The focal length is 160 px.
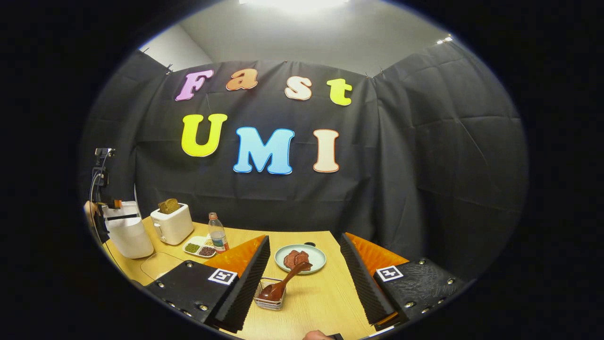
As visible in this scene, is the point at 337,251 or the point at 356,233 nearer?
the point at 337,251

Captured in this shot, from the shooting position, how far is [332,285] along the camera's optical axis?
0.350m

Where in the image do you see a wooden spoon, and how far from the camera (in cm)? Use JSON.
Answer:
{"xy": [283, 283], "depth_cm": 27.6}

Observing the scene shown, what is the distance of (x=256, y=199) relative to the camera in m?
0.852

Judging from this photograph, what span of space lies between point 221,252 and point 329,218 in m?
0.666

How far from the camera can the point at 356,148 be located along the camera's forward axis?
3.150 ft

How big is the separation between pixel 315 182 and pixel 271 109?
583mm

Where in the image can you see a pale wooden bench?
(325, 302)

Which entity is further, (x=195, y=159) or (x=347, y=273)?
(x=195, y=159)

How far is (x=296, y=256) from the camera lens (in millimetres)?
501

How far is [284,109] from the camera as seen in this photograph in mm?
890

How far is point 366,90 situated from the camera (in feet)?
3.244

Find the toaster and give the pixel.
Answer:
(172, 224)

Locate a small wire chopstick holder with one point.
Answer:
(269, 297)

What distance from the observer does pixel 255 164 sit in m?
0.853

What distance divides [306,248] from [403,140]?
0.833 metres

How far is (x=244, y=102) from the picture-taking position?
840mm

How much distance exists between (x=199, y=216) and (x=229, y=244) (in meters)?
0.427

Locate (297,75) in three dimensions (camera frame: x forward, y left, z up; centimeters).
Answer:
(91.6, 3.7, 81.5)

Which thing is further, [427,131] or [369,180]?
[369,180]

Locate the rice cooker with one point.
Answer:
(127,233)

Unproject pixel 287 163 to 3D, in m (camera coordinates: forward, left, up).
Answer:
(0.883, 0.089, 0.062)

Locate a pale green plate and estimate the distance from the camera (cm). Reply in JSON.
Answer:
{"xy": [319, 258], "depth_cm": 50.0}
